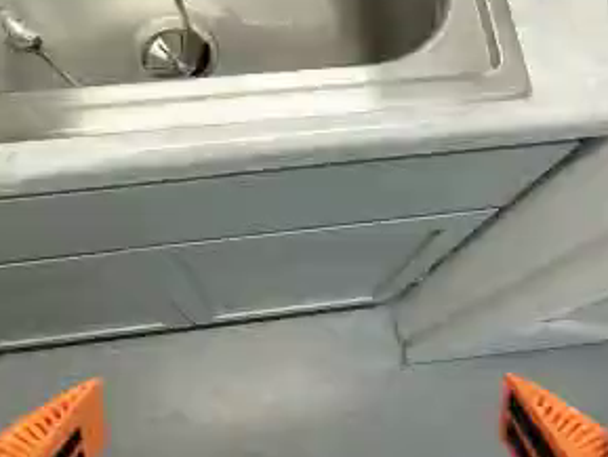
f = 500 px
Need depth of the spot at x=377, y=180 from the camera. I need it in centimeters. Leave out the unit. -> 47.2
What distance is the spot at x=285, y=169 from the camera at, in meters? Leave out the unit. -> 0.424
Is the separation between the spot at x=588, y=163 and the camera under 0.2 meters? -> No.
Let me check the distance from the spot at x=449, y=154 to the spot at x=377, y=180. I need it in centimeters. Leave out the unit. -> 6.7
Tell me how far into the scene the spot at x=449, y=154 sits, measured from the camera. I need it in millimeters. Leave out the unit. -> 442
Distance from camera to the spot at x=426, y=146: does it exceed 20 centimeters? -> Yes.
